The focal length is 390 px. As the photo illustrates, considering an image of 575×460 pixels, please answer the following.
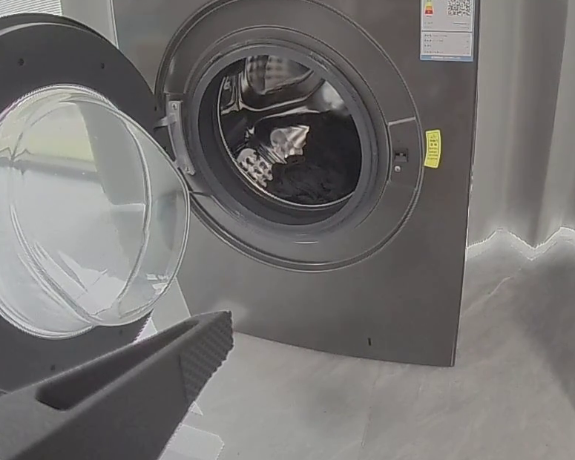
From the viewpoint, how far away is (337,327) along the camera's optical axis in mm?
755

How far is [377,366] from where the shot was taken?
2.558 feet

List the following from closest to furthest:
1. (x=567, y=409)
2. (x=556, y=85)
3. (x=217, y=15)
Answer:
(x=217, y=15) < (x=567, y=409) < (x=556, y=85)

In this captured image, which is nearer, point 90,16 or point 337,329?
point 337,329

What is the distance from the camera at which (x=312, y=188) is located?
0.728 meters

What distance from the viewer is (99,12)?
3.550 ft

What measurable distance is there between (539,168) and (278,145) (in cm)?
65.8

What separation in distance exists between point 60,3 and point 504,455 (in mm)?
1627

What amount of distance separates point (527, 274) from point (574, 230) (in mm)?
224

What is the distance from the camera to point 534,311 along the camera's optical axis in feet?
2.556

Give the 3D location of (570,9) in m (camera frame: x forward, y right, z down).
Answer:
(0.576, 0.590, -0.454)

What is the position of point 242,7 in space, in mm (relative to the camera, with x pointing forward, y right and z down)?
(482, -76, -295)

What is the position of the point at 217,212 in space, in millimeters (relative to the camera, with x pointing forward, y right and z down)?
(718, -126, -29)

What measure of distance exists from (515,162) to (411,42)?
63.5 cm

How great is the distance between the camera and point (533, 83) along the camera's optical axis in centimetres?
73.2

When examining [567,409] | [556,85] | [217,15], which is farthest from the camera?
[556,85]

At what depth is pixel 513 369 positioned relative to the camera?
682 mm

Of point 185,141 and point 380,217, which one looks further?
point 185,141

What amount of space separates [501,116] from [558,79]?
168 mm

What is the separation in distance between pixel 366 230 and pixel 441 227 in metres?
0.118

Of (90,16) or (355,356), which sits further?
(90,16)

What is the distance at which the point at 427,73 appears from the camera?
1.383ft

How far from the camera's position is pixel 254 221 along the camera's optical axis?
27.36 inches
